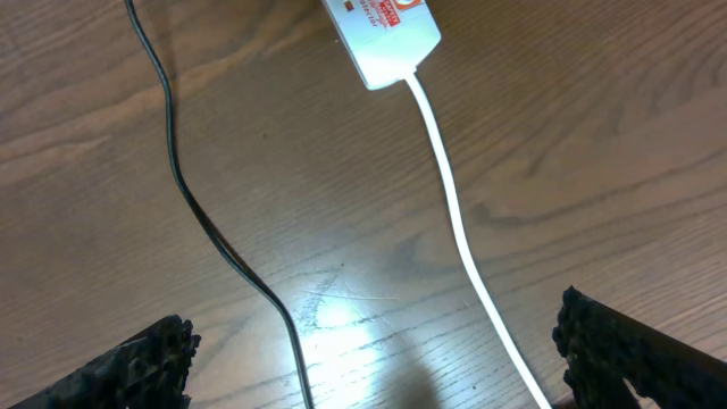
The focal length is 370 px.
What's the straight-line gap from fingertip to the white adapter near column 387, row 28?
Close to 230 millimetres.
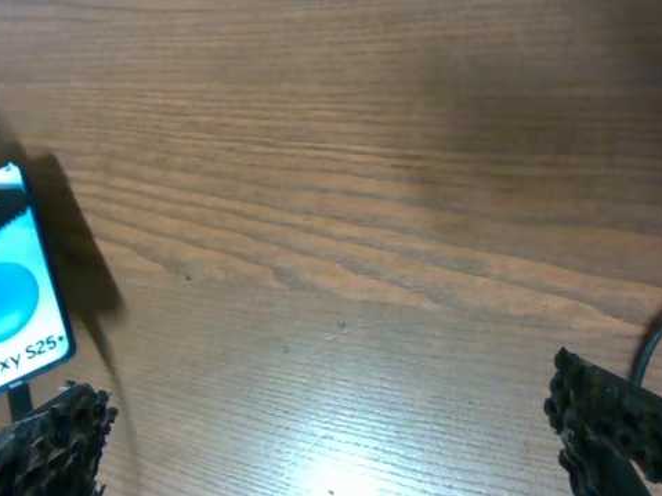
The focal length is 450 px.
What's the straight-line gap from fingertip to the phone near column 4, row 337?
Close to 259 millimetres.
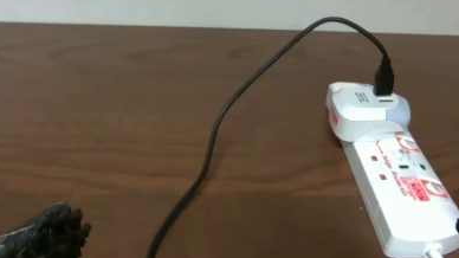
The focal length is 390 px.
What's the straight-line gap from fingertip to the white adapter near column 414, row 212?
Close to 223 millimetres.
